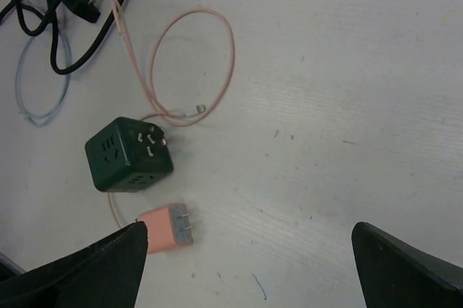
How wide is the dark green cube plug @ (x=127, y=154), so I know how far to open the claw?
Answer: 7.5 cm
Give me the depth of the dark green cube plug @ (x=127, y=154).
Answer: It's roughly 32.1 cm from the lens.
